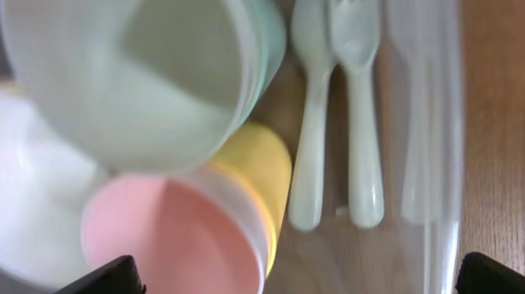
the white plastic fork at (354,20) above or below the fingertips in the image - Above
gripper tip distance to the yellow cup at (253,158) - 3 inches
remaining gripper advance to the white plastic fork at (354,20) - 5 inches
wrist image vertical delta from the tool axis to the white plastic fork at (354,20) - 2 inches up
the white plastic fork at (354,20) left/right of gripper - Right
